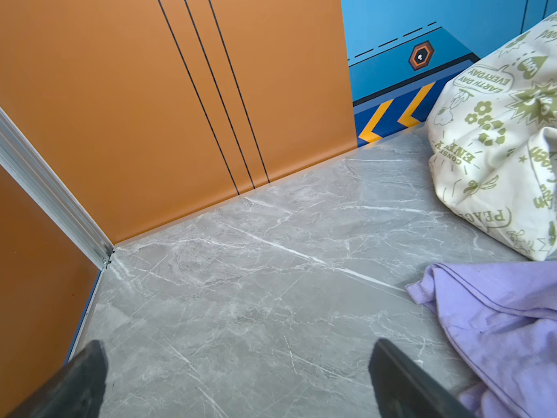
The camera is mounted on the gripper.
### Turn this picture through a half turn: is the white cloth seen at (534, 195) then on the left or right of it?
left

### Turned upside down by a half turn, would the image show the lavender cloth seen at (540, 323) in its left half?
yes

